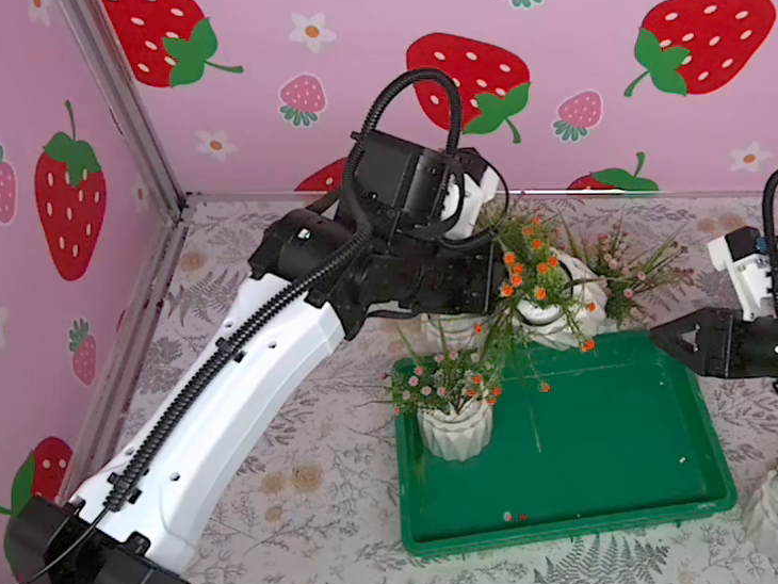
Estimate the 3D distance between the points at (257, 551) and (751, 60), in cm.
90.2
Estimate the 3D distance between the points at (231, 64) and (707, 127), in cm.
70.2
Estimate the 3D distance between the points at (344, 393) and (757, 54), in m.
0.73
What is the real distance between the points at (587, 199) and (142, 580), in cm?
94.2
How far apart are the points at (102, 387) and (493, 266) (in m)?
0.71
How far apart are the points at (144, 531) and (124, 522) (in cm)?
1.3
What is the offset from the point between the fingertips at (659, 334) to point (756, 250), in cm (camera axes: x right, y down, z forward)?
8.1, -8.6, -6.5
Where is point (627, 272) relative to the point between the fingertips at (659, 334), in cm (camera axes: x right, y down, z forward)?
-1.1, -6.5, 14.1
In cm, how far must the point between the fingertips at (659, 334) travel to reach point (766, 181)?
20.3
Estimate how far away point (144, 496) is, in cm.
43.3
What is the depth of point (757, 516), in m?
0.85
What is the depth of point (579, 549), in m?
0.89
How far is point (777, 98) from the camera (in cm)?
114.3
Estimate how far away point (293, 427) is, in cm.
98.5
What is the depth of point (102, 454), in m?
0.98
